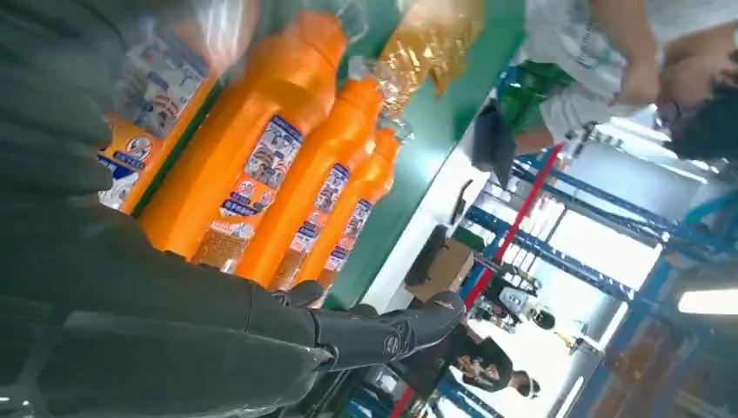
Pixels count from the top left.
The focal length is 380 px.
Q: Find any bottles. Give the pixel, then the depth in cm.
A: (253,148), 28 cm
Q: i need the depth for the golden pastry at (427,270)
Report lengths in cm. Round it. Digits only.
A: not in the image
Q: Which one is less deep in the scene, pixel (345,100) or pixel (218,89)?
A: pixel (218,89)
